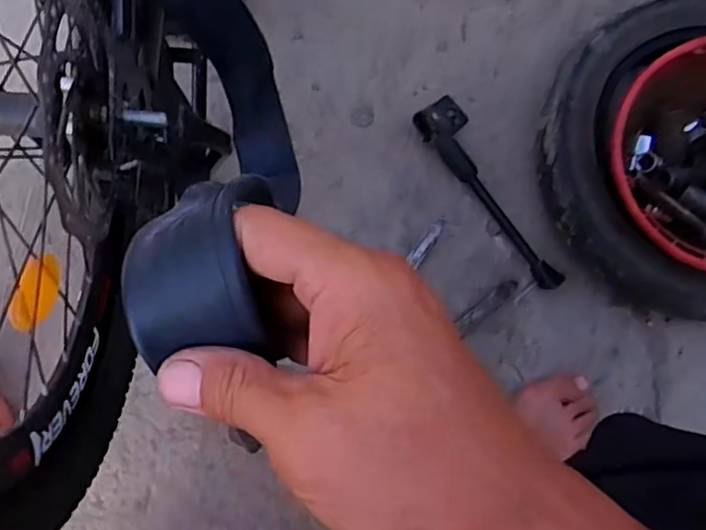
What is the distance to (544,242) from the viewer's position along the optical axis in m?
0.723

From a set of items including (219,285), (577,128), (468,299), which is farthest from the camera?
(468,299)

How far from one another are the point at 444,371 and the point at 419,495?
3.4 cm

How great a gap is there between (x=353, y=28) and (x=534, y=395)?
18.70 inches

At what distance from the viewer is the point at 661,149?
0.666 metres

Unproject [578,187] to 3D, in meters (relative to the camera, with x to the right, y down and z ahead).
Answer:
(0.229, -0.078, 0.648)

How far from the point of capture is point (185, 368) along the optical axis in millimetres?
212

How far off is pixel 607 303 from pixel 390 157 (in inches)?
11.46

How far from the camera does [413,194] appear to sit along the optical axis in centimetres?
74.3

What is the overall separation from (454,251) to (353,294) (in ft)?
1.810

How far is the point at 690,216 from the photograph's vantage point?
2.129 feet

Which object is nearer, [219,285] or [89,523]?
[219,285]

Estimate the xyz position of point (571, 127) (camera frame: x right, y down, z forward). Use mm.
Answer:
(223, -140, 652)

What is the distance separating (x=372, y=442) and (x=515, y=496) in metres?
0.041

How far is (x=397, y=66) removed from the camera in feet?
2.478

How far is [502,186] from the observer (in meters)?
0.732

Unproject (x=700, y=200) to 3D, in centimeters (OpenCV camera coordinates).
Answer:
(34.6, -6.4, 63.7)

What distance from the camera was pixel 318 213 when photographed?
2.399 ft

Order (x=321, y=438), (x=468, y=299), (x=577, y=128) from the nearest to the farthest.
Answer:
1. (x=321, y=438)
2. (x=577, y=128)
3. (x=468, y=299)

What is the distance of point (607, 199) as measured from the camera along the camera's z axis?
0.627 metres

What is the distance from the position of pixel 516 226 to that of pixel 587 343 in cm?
15.1

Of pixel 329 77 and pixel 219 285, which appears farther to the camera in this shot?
pixel 329 77

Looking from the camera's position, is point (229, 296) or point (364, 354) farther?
point (229, 296)
